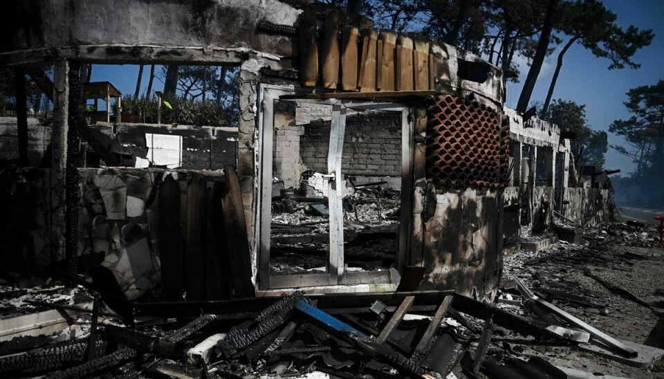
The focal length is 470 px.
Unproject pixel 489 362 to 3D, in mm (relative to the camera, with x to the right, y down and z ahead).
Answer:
(1350, 1486, 4020)

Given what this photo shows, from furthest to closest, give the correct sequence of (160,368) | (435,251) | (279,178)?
(279,178) → (435,251) → (160,368)

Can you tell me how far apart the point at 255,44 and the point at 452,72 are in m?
2.47

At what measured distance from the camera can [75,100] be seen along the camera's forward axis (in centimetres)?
508

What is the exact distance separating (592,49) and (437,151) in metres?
21.8

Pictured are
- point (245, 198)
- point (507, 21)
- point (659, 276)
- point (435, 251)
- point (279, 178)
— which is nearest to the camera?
point (245, 198)

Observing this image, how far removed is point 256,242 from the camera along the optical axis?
493cm

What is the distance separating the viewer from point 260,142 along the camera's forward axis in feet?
16.2

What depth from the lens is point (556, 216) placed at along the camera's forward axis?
1490 centimetres

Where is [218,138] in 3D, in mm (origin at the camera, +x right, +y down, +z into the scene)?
(-3611, -1623, 14961)

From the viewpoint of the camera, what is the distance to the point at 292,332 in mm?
4109

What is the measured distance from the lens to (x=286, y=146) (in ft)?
56.6

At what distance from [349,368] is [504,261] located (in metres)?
6.95

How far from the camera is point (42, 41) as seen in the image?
16.5 ft

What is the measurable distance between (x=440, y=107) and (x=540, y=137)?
945 centimetres

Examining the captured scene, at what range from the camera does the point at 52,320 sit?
14.4 feet

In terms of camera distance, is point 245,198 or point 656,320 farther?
point 656,320

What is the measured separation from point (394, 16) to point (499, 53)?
7818 millimetres

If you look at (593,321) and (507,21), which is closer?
(593,321)

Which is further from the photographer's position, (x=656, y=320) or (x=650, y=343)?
(x=656, y=320)

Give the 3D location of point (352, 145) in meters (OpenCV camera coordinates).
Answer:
(0.76, -1.63, 17.41)

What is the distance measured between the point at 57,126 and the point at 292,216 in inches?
362

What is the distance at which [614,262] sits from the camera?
1053cm
